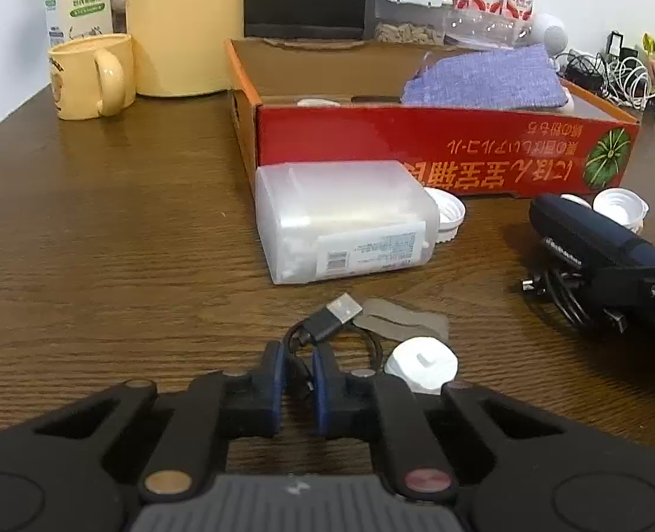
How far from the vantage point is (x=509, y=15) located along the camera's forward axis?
0.615 metres

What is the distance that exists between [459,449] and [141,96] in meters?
0.496

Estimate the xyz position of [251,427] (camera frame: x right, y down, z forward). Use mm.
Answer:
(-17, 37, 95)

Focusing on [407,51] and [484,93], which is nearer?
[484,93]

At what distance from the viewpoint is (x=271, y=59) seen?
40.7cm

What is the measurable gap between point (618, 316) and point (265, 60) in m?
0.381

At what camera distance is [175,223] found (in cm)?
25.6

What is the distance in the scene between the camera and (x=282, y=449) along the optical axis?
5.91 inches

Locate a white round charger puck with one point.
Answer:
(422, 364)

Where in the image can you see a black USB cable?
(330, 322)

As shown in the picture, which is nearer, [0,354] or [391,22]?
[0,354]

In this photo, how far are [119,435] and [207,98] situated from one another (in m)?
0.436

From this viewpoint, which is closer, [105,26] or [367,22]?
[105,26]

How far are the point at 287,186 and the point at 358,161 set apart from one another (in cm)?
6.0

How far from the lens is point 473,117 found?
0.827 feet

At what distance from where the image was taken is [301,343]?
186 millimetres

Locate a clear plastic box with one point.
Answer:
[339, 221]

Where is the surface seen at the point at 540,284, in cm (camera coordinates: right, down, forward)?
(11.3, 1.1, 21.7)

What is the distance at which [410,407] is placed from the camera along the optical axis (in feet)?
0.284

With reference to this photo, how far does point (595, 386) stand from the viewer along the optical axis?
177 millimetres
